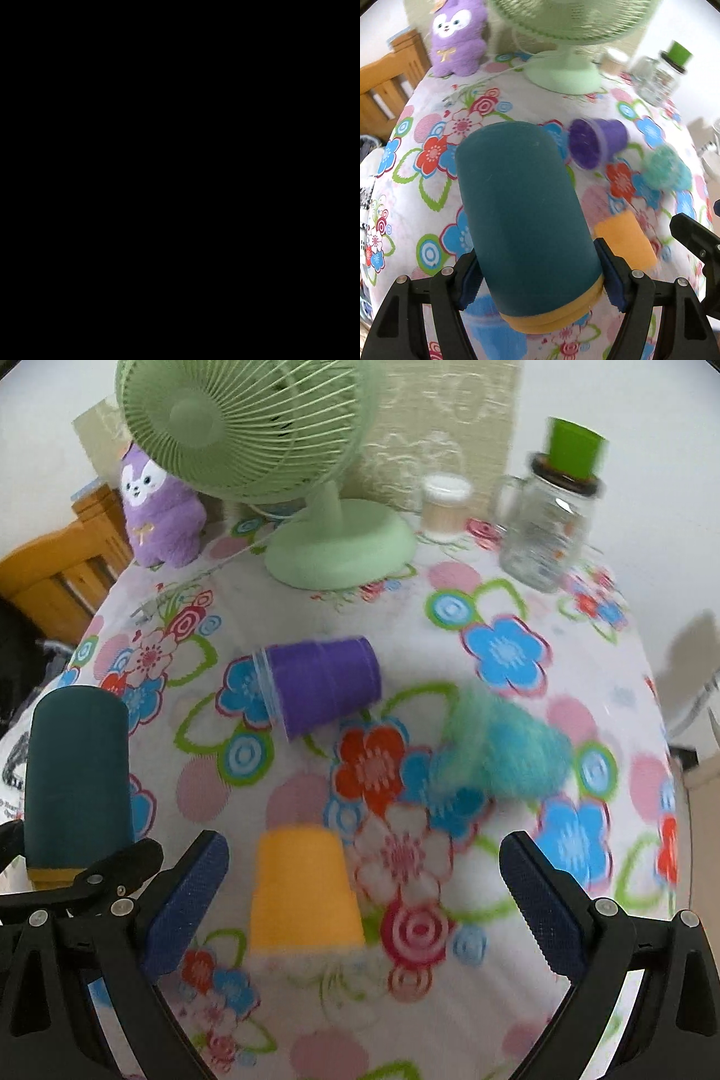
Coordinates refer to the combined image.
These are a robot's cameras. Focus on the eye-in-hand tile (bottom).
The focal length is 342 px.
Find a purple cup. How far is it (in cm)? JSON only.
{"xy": [322, 684], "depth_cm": 21.8}
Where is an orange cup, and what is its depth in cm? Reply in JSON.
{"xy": [303, 892], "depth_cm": 16.5}
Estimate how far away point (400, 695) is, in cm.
27.2
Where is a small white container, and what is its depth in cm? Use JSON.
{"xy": [444, 507], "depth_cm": 30.2}
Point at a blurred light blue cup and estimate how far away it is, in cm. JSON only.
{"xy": [505, 754], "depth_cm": 18.3}
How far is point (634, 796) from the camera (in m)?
0.221
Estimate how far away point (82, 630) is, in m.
0.630
